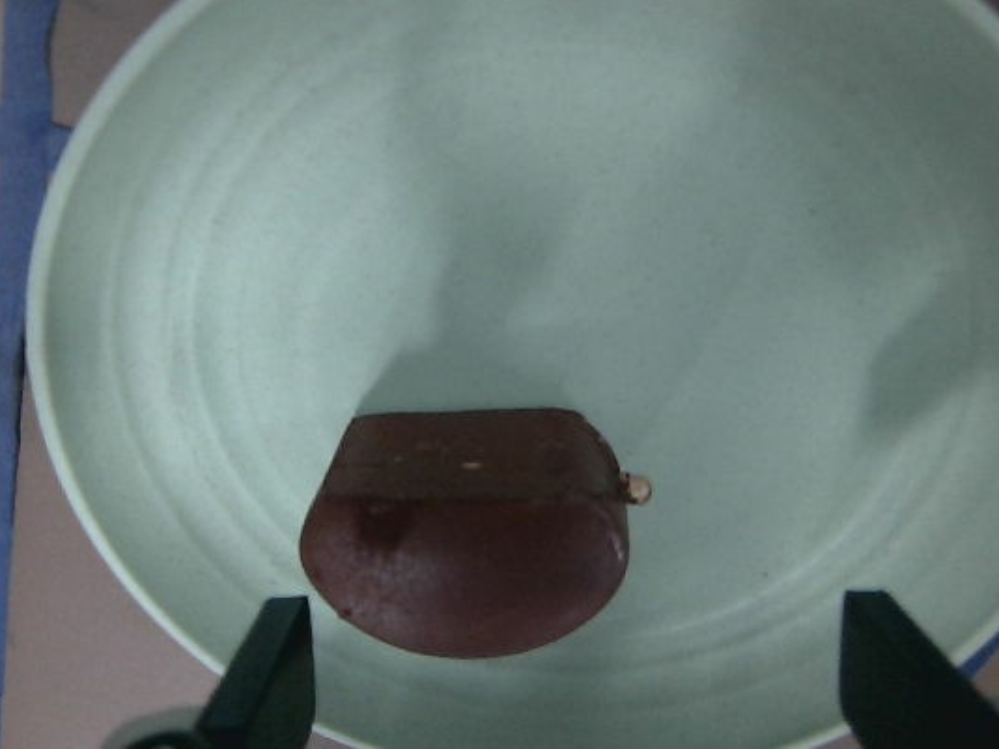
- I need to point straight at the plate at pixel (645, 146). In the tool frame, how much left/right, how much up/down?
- Right: 14 mm, then up: 86 mm
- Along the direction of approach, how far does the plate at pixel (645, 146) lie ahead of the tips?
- 6 mm
